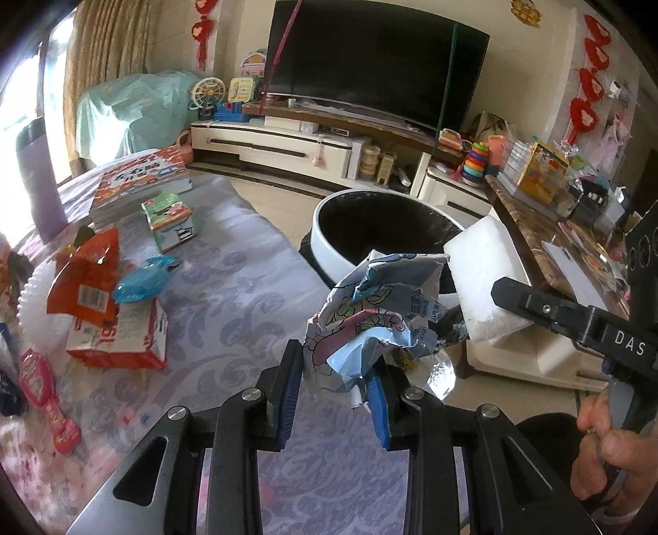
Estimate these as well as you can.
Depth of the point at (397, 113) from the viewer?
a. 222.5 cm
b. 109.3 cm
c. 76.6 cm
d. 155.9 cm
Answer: b. 109.3 cm
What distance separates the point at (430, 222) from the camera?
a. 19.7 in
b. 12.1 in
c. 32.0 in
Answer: b. 12.1 in
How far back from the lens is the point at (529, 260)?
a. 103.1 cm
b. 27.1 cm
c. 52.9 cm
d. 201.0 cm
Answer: c. 52.9 cm
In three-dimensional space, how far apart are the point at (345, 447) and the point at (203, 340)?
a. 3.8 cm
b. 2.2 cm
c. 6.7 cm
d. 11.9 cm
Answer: d. 11.9 cm
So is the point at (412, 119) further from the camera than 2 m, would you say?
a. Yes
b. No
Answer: b. No
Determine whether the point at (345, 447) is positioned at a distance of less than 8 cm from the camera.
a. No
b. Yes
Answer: a. No
